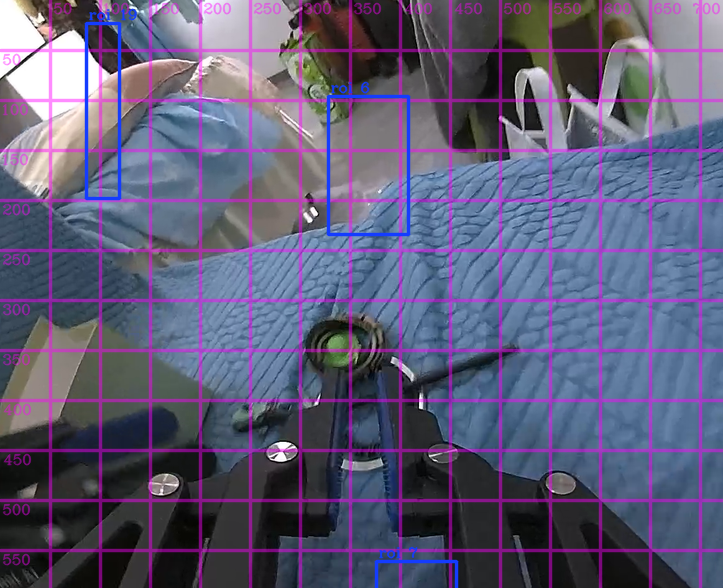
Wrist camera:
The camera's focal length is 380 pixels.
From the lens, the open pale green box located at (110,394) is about one hundred ninety-six millimetres away.
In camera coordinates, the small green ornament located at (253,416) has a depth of two hundred twenty-three millimetres.
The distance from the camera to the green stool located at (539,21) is four hundred nine millimetres.
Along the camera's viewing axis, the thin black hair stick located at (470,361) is one hundred ninety-four millimetres out.
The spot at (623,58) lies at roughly three hundred thirty-one millimetres from the camera.
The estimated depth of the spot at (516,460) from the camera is one hundred fifty-nine millimetres.
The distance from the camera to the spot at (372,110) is one thousand three hundred eight millimetres.
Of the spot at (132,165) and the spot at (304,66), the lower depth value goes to the spot at (132,165).
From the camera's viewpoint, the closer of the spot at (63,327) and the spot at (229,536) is the spot at (229,536).
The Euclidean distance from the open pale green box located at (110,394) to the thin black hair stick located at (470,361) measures two hundred sixteen millimetres.
